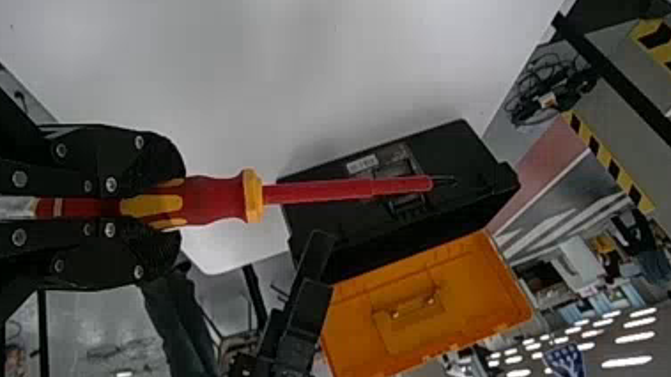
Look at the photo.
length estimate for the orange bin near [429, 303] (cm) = 36.6
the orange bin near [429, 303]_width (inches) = 6.8
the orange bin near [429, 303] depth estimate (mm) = 691
